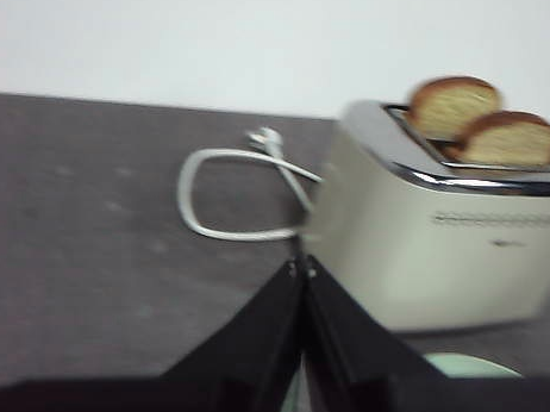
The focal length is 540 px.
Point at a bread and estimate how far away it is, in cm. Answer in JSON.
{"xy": [444, 104], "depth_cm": 49.3}
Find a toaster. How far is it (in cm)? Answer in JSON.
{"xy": [442, 243], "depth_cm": 43.7}
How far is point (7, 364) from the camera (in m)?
0.387
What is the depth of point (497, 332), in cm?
54.3
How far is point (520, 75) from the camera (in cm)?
103.0
